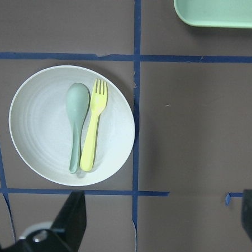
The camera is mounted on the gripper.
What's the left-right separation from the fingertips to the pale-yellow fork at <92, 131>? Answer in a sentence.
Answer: Taken left-right from the claw, the pale-yellow fork at <92, 131> is located 10.2 centimetres left.
